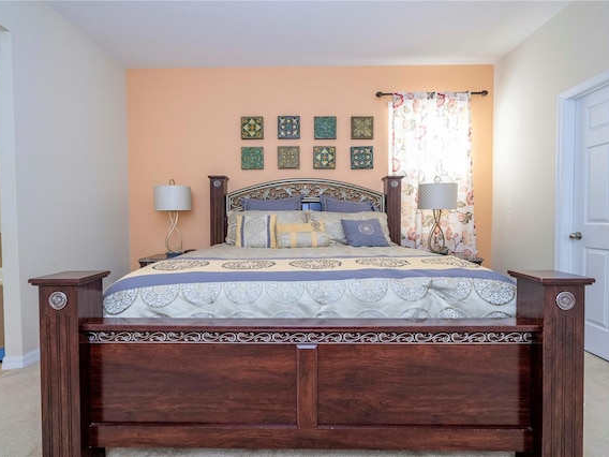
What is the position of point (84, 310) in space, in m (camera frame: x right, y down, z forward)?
(-0.93, 0.35, 1.46)

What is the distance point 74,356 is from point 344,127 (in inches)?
138

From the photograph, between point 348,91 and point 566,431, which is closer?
point 566,431

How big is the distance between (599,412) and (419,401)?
129cm

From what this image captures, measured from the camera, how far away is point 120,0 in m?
2.79

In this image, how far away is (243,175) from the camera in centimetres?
415

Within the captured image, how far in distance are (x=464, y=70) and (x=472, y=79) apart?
142 mm

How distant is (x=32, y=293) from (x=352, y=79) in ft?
12.3

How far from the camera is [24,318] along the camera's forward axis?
2.54 metres

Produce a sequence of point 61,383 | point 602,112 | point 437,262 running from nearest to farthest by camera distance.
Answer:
point 61,383 < point 437,262 < point 602,112

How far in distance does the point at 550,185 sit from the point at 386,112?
1822mm

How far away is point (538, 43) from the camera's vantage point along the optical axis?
11.1 feet

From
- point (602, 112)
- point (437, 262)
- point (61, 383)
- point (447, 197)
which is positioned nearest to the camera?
point (61, 383)

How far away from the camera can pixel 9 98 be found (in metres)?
2.45

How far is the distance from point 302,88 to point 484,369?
139 inches

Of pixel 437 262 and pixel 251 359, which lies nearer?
pixel 251 359

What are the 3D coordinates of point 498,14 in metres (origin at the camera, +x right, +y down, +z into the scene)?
(1.67, -1.85, 3.11)

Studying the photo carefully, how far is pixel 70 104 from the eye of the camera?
124 inches

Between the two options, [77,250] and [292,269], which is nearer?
[292,269]

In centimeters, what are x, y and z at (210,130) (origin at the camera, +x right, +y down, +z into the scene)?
(-111, -116, 413)

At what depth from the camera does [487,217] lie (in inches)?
168

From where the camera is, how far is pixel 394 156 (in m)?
4.09

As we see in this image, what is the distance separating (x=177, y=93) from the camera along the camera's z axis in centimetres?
412
